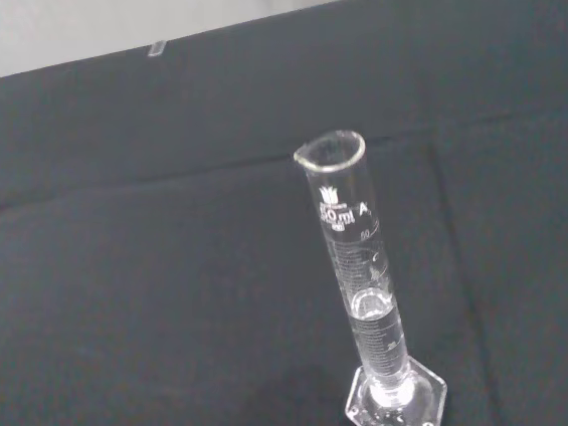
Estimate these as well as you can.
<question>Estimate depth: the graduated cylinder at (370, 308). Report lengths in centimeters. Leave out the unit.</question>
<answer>30.9</answer>
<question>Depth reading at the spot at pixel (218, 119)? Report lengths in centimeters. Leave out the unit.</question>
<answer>69.1</answer>
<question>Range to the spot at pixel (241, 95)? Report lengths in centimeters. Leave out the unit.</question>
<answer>71.7</answer>
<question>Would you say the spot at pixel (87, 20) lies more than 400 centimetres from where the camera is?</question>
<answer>no</answer>
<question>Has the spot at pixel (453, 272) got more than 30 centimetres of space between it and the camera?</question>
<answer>yes</answer>
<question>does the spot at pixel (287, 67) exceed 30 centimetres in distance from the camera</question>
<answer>yes</answer>
